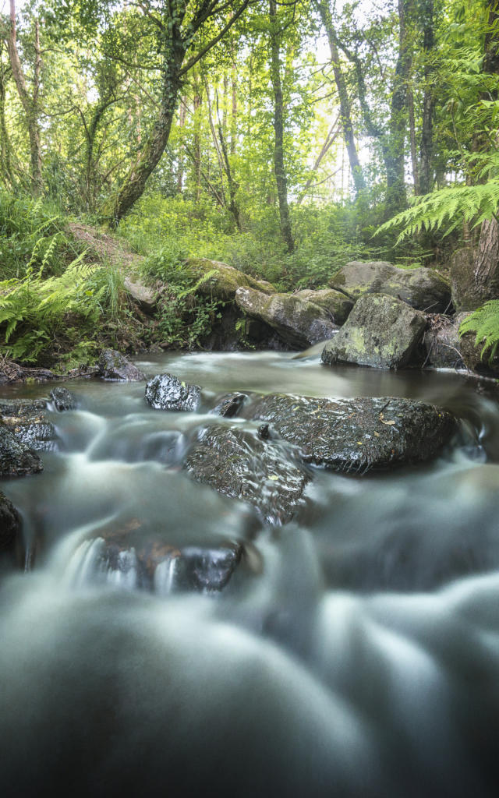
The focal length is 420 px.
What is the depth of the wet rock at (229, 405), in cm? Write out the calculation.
Edges: (240, 392), (220, 416)
Physical span ≈ 27.9 cm
Span in the image = √((240 − 220)² + (416 − 392)²) = 31 px
Distance from the camera = focal length × physical span / span in the image = 420 × 27.9 / 31 = 378.0 cm
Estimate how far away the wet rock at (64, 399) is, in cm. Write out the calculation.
Edges: (50, 400), (76, 400)
Physical span ≈ 23.3 cm
Span in the image = 76 − 50 = 26 px
Distance from the camera = focal length × physical span / span in the image = 420 × 23.3 / 26 = 376.4 cm
